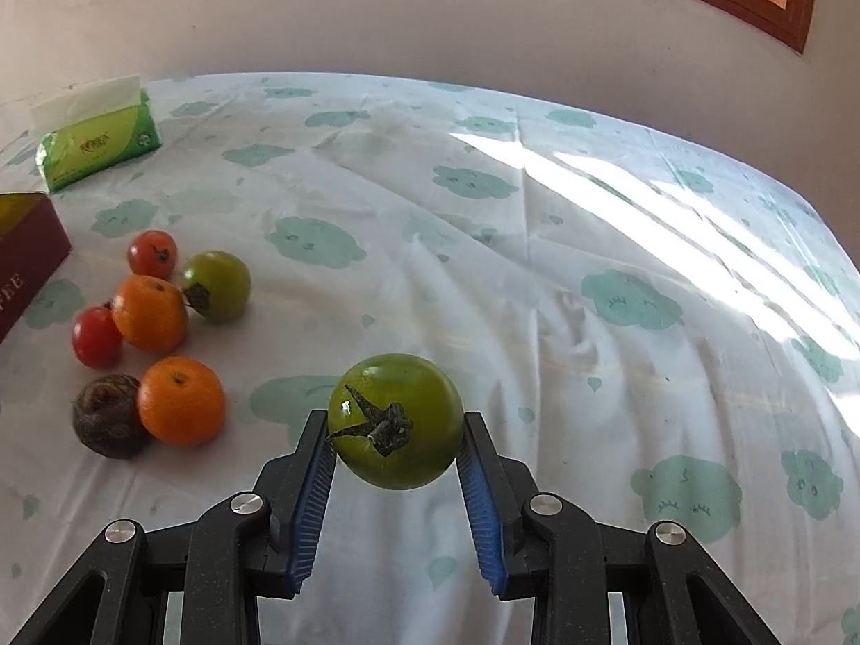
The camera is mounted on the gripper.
If the green tomato seen at x=397, y=416 is tapped gently on its right side as the camera sees it, so it shifts a bit, are the orange seen at x=181, y=398 and the green tomato seen at x=397, y=416 closer together or further apart afterwards?
[A] closer together
[B] further apart
[A]
Spin the picture a full turn in its own plane. Which side of the green tomato seen at x=397, y=416 is the dark fruit seen at x=108, y=425 on then, left or right?
[A] left
[B] right
[A]
In a camera frame with z pointing forward, is the z-offset from the orange seen at x=181, y=398 to the green tomato seen at x=397, y=416 negative or positive?
[A] positive
[B] negative
[B]
Adding atmospheric haze in post, where far objects fade toward gray, which of the orange seen at x=181, y=398 or the green tomato seen at x=397, y=416 would fade more toward gray?
[A] the orange
[B] the green tomato
[A]
